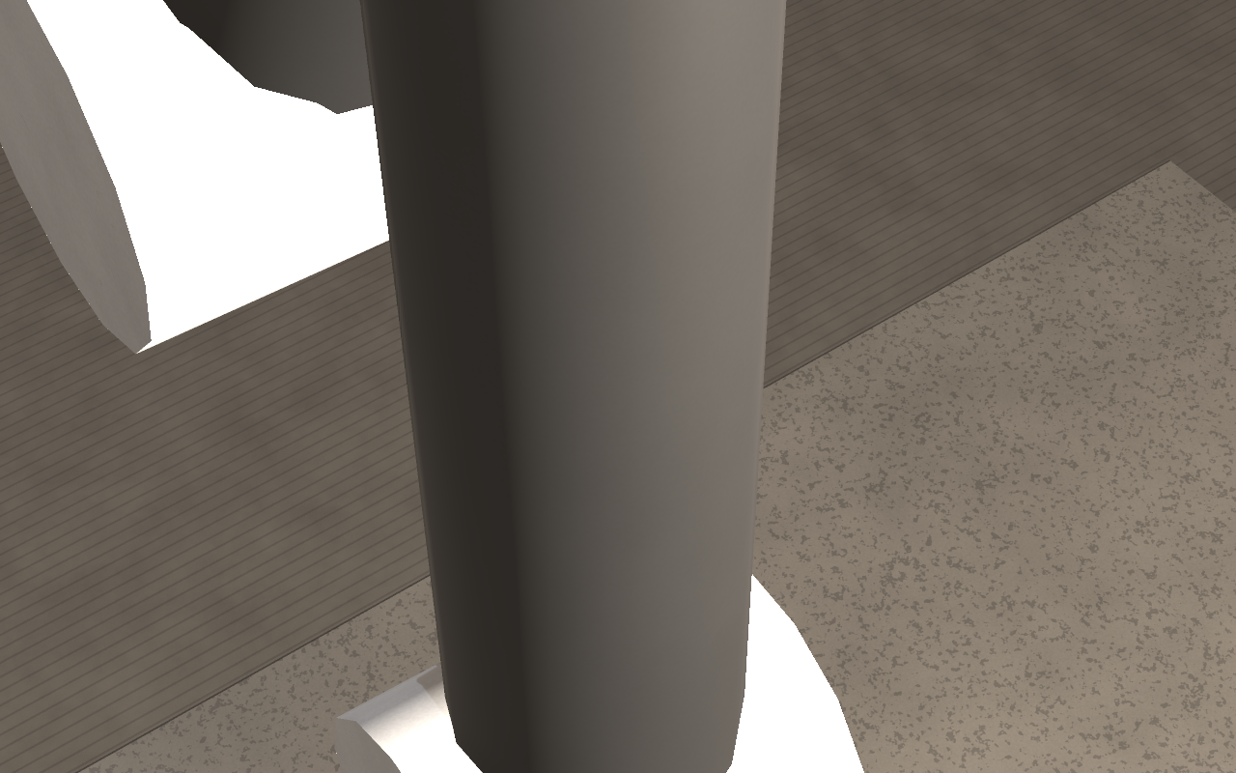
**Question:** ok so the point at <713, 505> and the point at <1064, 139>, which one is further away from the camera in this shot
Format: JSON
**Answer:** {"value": "point at <1064, 139>"}

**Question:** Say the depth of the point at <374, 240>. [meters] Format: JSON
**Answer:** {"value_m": 0.39}

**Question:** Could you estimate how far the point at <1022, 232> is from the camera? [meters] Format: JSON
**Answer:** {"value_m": 2.07}

